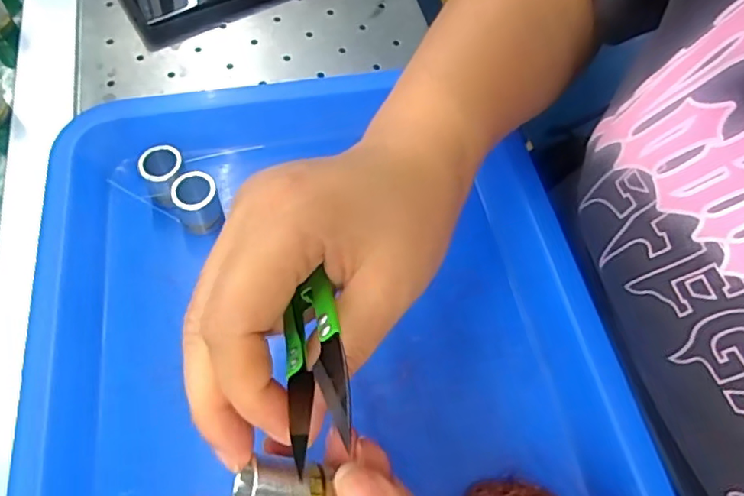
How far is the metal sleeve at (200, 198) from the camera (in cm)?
30.1
